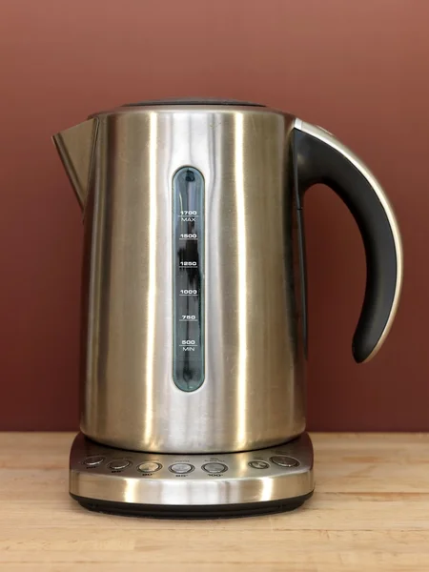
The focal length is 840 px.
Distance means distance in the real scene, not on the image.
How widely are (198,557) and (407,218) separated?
50cm

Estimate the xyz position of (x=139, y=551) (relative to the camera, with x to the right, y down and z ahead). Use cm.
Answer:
(-5, 19, 60)

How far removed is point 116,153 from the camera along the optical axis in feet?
2.33

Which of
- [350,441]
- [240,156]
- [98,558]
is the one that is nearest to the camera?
[98,558]

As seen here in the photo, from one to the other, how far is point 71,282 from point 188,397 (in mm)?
319

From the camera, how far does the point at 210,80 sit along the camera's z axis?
944 millimetres

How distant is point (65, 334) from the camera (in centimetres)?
95

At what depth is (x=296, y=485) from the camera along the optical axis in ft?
2.19

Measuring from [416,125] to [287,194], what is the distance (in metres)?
0.29

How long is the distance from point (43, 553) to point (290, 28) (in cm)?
63

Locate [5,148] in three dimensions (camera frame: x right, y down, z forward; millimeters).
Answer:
(-237, -156, 948)

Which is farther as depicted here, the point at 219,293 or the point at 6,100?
the point at 6,100

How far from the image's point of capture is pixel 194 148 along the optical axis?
69cm

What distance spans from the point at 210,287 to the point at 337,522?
213mm

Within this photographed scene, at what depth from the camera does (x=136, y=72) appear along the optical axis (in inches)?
37.1

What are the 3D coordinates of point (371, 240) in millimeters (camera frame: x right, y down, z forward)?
(135, -39, 720)

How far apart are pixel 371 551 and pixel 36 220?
537 mm

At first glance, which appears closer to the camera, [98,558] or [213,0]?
[98,558]

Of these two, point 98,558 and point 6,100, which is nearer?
point 98,558

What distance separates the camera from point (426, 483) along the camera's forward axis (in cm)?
76

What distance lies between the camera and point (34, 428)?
96cm

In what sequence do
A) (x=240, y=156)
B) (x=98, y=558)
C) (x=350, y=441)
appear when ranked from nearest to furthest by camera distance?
(x=98, y=558) → (x=240, y=156) → (x=350, y=441)

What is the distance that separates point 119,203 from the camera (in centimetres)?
71
